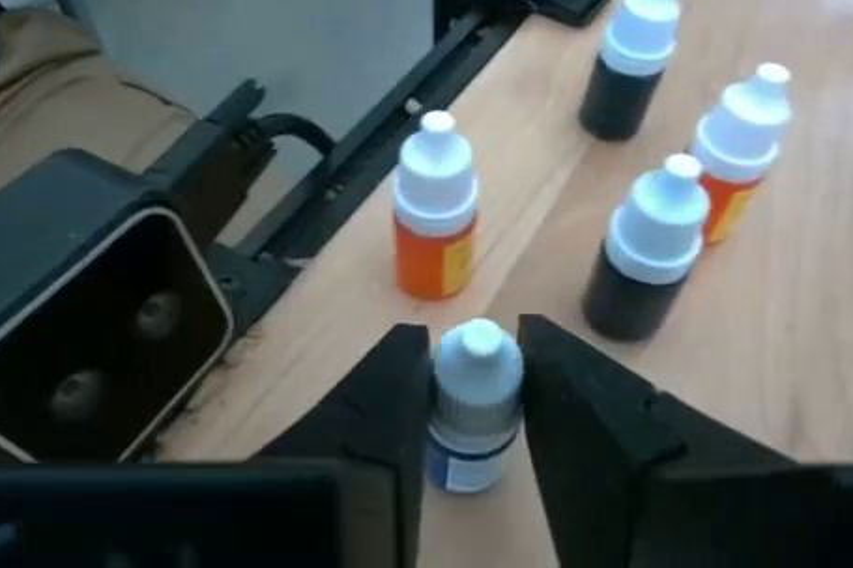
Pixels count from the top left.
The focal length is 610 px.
Moving the white cap seen at (x=655, y=228) toward the small white-capped bottle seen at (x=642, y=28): up or down, as seen in the picture?
A. up B. down
A
camera fixed. does the small white-capped bottle move left or right to get centred horizontally?
A. left B. right
A
Is the 3.1 cm finger gap wide enough to fit the white cap seen at (x=655, y=228)?
A. No B. Yes
B
which direction does the white cap seen at (x=655, y=228) have to move sideways to be centered in the pic?
A. right B. left
B
